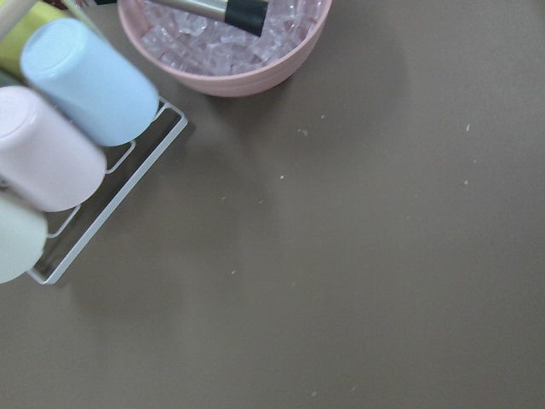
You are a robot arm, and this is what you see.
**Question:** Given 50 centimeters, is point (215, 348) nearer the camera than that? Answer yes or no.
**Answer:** Yes.

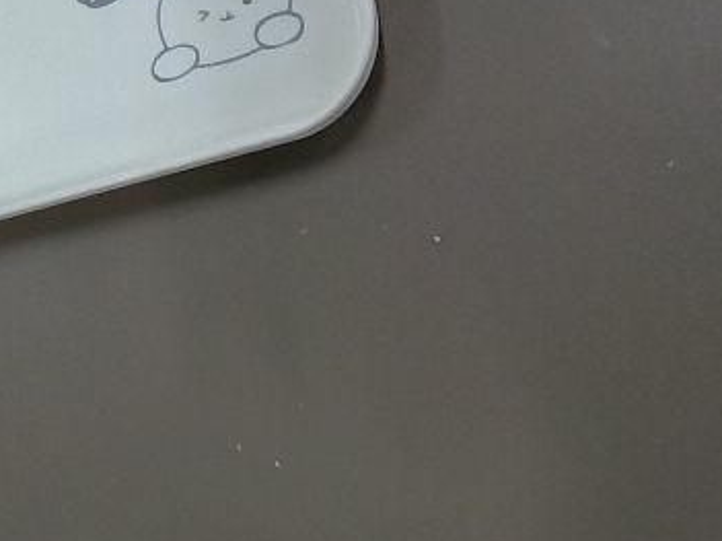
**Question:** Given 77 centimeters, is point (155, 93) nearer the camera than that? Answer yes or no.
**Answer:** Yes.

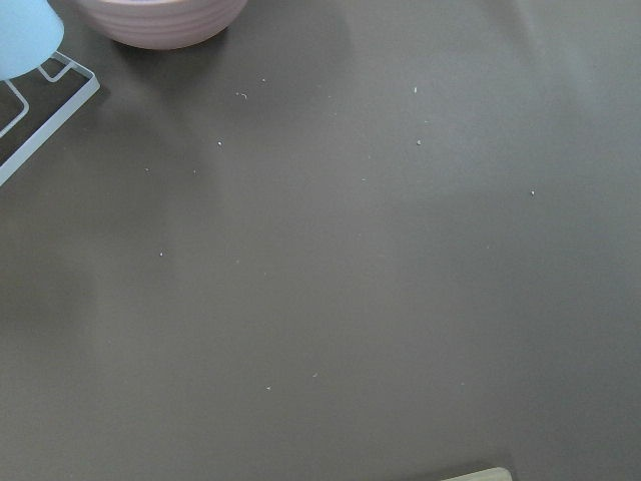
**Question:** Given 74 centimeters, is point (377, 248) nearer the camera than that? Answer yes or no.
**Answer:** Yes.

